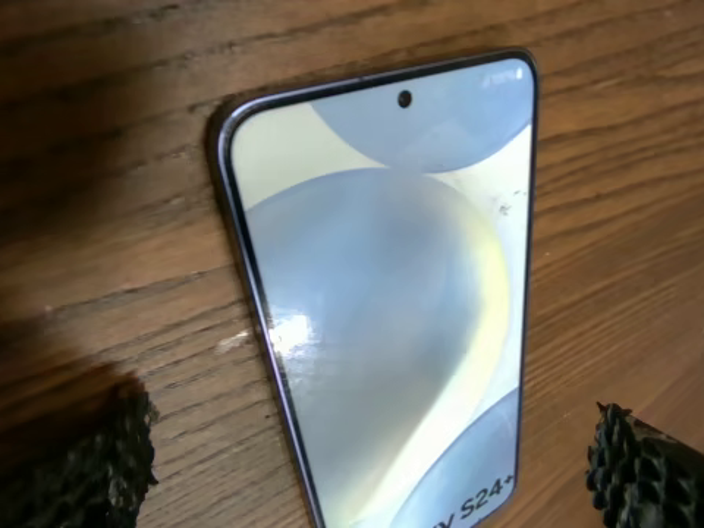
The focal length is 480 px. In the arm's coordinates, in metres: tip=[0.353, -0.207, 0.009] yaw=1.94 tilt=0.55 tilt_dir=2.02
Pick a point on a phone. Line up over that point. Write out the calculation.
Phone: at (374, 167)
Where the gripper would land: (326, 382)
Error right in the image ≈ 0.012 m
Error up in the image ≈ 0.048 m
Image right, in the arm's axes = (cos(yaw), sin(yaw)) = (cos(1.94), sin(1.94)) = (-0.361, 0.933)
Image up, in the arm's axes = (-sin(yaw), cos(yaw)) = (-0.933, -0.361)
Move = error right * image right + error up * image up = 0.012 * (-0.361, 0.933) + 0.048 * (-0.933, -0.361) = (-0.049, -0.006) m
Target = tip + move = (0.353, -0.207) + (-0.049, -0.006) = (0.304, -0.213) m
Length of the move = sqrt((-0.049)^2 + (-0.006)^2) = 0.049 m
Lined up before moving (within 0.02 m)? 0.049 >= 0.02, so no
